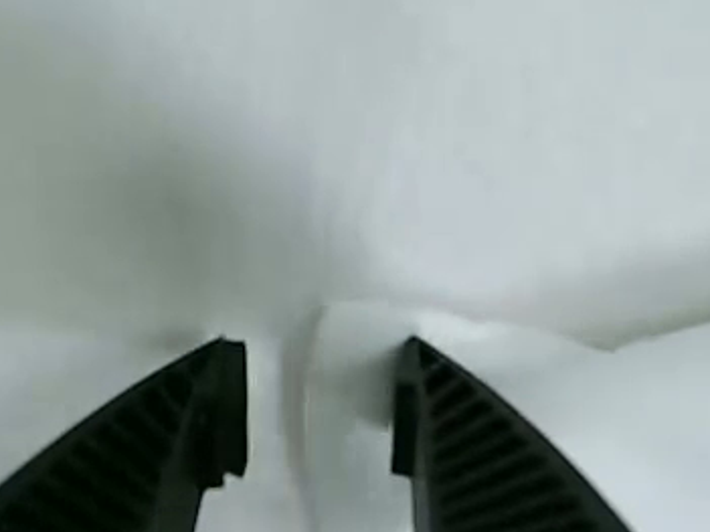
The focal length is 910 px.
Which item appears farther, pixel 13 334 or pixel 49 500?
pixel 13 334

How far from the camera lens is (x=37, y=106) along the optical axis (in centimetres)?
12.6

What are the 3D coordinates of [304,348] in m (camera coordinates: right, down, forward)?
(-0.008, 0.013, 0.139)

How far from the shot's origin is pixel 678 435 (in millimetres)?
148

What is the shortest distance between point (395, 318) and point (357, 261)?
0.011 meters

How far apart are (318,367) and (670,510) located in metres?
0.062

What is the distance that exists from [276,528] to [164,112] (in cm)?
6.9

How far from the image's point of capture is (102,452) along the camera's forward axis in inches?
4.18

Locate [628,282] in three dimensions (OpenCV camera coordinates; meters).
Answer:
(0.041, 0.002, 0.140)

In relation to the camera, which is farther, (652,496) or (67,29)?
(652,496)

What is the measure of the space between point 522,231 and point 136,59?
6.1cm

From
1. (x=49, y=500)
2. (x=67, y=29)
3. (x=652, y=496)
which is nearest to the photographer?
(x=49, y=500)

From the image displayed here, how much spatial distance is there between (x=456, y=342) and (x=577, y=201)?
0.091 feet

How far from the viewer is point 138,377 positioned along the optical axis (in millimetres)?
140

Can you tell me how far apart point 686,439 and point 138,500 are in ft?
0.293

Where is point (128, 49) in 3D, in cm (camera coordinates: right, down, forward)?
(-3.1, -3.0, 12.4)

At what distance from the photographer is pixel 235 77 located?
0.414 ft

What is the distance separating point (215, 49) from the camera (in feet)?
0.409

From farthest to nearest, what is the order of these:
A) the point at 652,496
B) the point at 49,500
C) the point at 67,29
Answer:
the point at 652,496
the point at 67,29
the point at 49,500

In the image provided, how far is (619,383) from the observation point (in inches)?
5.70

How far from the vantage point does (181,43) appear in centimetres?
12.4

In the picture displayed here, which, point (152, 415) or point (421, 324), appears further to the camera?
point (421, 324)

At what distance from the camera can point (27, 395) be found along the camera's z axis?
0.141m
